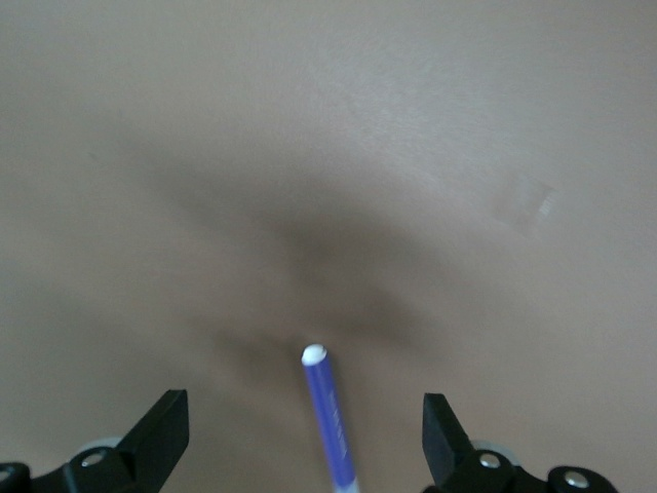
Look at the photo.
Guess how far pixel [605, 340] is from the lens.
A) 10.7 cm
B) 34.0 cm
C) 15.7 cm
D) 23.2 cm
D
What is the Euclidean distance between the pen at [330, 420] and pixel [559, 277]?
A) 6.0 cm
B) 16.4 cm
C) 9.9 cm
B
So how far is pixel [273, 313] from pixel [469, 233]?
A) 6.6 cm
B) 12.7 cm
B
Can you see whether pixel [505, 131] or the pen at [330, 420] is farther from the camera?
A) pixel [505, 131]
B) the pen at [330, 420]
B
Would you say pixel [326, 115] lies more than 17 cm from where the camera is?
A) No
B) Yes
B
